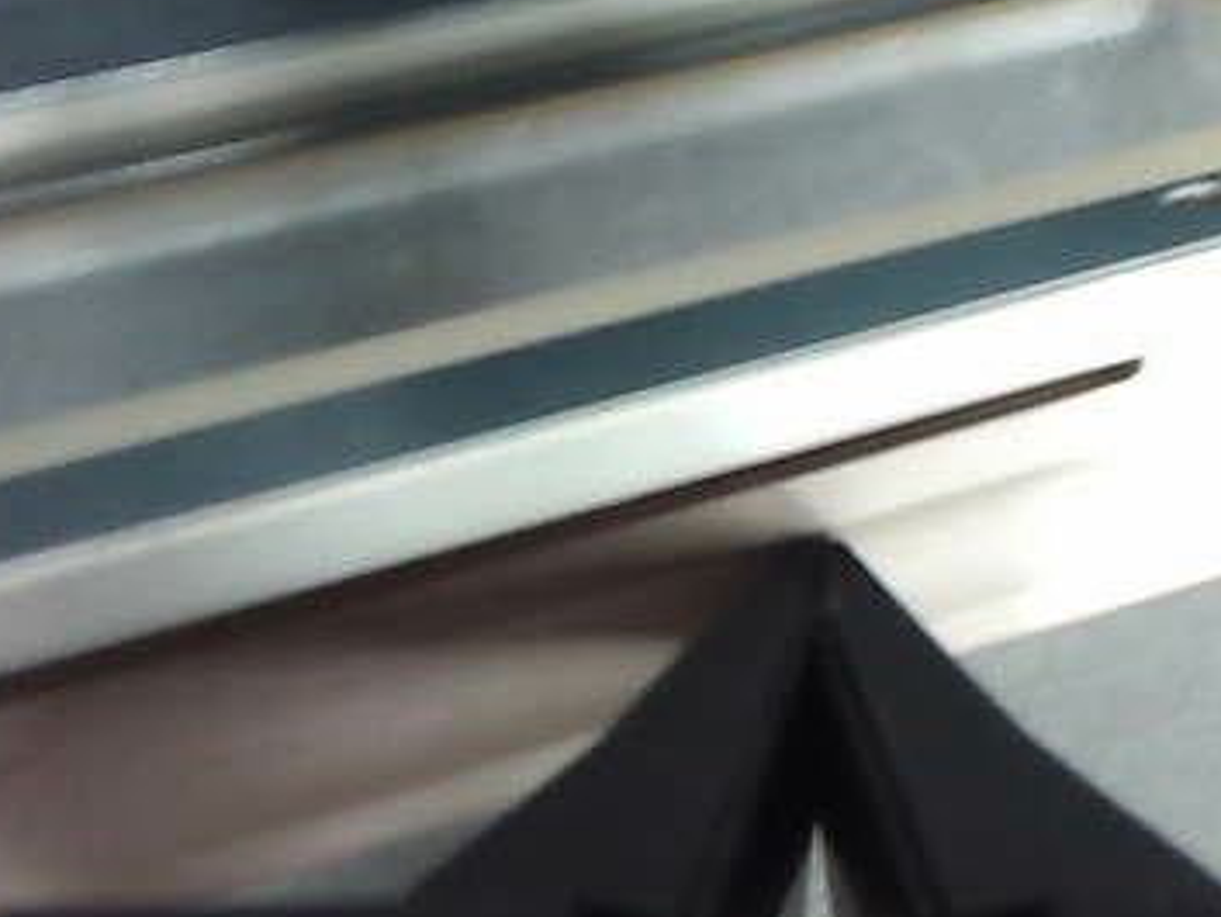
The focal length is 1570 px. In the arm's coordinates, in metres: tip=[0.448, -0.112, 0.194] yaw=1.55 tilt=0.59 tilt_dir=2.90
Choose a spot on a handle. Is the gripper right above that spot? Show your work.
Handle: pixel (548, 697)
Spot straight below the gripper: (682, 633)
Error right in the image ≈ -0.022 m
Error up in the image ≈ -0.004 m
Image right, in the arm's axes = (cos(yaw), sin(yaw)) = (cos(1.55), sin(1.55)) = (0.021, 1.000)
Image up, in the arm's axes = (-sin(yaw), cos(yaw)) = (-1.000, 0.021)
Move = error right × image right + error up × image up = -0.022 × (0.021, 1.000) + (-0.004) × (-1.000, 0.021) = (0.004, -0.022) m
Goal = tip + move = (0.448, -0.112) + (0.004, -0.022) = (0.452, -0.134) m
Distance to move = √(0.004² + (-0.022)²) = 0.022 m
Lined up (within 0.02 m)? 0.022 ≥ 0.02, so no
